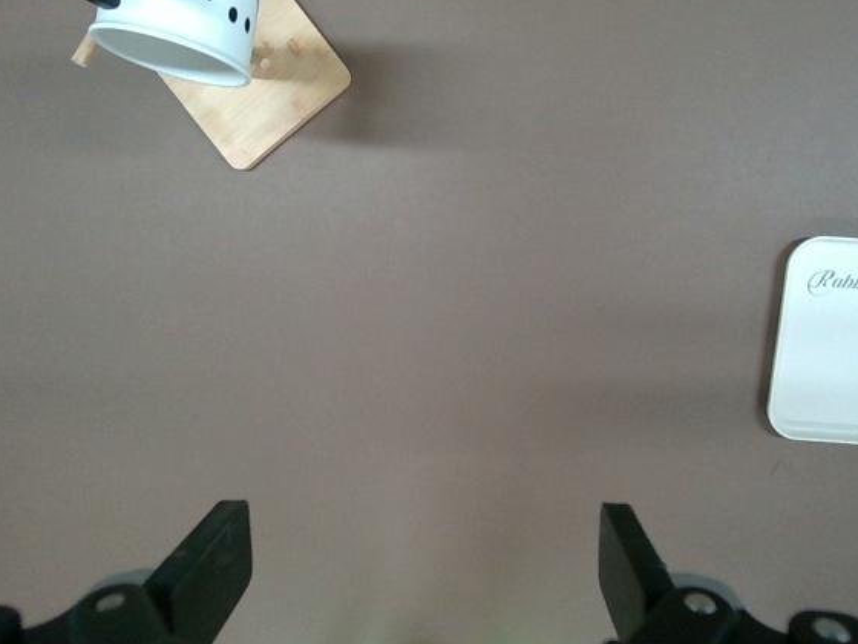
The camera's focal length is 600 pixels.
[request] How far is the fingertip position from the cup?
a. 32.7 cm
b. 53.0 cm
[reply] a
